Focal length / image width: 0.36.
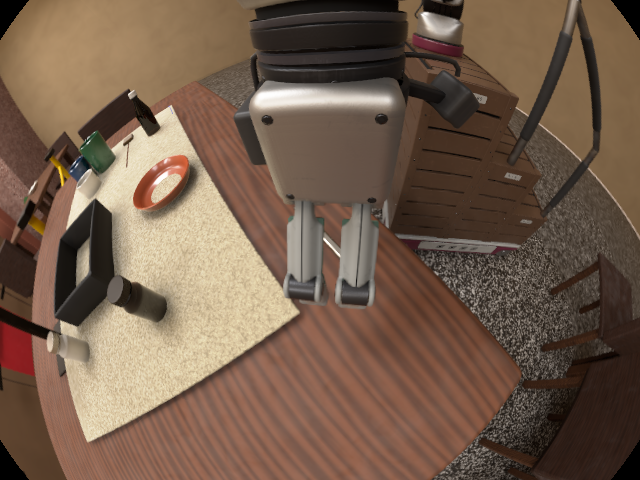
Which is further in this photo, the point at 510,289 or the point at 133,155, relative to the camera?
the point at 510,289

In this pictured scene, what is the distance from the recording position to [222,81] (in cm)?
273.0

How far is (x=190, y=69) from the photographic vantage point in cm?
279.7

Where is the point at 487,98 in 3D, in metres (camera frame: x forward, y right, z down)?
(0.366, 0.403, -0.340)

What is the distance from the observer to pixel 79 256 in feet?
1.04

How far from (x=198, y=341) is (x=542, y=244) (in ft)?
5.92

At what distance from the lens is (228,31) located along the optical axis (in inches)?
103.93

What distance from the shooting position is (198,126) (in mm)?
498

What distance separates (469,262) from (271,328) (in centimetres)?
115.4

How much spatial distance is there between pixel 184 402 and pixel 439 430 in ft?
0.99

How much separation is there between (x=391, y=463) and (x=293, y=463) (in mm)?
105

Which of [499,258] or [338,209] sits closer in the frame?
[338,209]

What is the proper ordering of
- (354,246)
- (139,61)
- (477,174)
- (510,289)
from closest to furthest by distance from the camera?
(354,246), (477,174), (510,289), (139,61)

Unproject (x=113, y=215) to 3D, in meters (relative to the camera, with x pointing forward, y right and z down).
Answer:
(0.360, -0.464, -0.055)

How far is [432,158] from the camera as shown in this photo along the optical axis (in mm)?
576

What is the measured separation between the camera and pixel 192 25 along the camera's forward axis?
2.16 m

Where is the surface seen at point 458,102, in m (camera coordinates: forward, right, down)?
(0.087, 0.072, -0.071)

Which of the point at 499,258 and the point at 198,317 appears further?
the point at 499,258

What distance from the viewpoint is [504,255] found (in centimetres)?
100.8

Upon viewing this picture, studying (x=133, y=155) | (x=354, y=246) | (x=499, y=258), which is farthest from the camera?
(x=499, y=258)

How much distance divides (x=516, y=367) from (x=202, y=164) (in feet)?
1.99

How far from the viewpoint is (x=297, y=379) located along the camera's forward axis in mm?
210

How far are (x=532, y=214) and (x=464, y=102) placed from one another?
103.5 centimetres
